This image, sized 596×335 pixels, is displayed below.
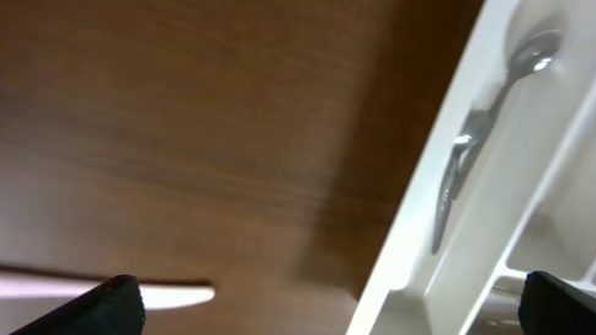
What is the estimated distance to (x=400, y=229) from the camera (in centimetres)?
26.1

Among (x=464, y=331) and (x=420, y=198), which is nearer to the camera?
(x=420, y=198)

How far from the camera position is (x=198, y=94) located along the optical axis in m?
0.27

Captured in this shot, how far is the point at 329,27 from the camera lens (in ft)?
0.84

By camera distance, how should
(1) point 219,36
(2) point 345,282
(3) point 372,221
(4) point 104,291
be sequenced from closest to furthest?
1. (4) point 104,291
2. (1) point 219,36
3. (3) point 372,221
4. (2) point 345,282

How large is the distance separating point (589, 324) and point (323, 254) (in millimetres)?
260

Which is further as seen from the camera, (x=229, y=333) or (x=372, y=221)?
(x=229, y=333)

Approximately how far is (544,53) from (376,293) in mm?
199

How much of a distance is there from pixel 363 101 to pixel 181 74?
122 millimetres

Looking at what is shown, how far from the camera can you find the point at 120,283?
0.09m

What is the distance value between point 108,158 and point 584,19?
0.32 metres

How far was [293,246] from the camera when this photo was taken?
31.8 centimetres

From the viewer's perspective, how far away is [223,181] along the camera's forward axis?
11.48 inches

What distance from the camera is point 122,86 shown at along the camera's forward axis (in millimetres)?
261

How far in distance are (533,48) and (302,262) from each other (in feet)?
0.76

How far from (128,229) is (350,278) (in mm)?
175

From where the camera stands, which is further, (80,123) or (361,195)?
(361,195)

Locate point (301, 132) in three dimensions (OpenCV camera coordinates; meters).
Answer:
(0.003, -0.025, 0.281)

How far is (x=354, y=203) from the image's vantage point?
0.31 meters

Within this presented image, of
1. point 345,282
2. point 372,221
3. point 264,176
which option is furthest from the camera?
point 345,282

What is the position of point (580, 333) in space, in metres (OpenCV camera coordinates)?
(0.053, 0.031, 0.070)

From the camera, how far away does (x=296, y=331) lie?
1.154 feet

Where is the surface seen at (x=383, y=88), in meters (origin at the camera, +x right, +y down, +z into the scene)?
(0.060, -0.055, 0.273)
